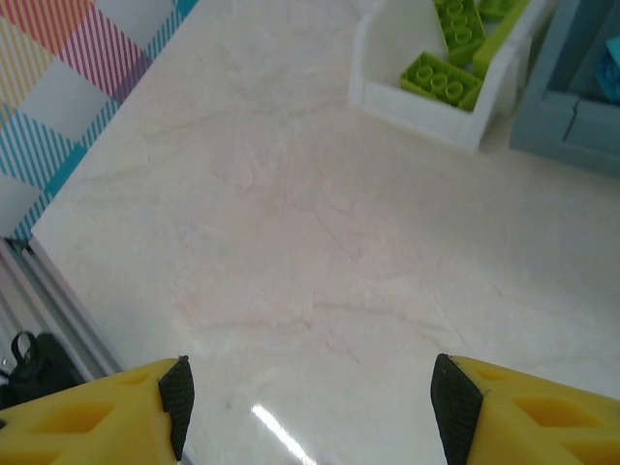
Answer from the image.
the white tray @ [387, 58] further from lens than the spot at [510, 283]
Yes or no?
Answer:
Yes.
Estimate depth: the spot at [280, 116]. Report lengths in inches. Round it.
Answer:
Approx. 16 inches.
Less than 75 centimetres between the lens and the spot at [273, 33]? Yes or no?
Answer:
Yes.
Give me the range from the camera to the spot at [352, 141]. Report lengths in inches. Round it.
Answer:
Approx. 14 inches.
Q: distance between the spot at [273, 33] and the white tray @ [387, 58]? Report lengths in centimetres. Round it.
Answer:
Approx. 19 centimetres.
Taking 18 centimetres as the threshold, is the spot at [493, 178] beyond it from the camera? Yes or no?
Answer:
Yes.
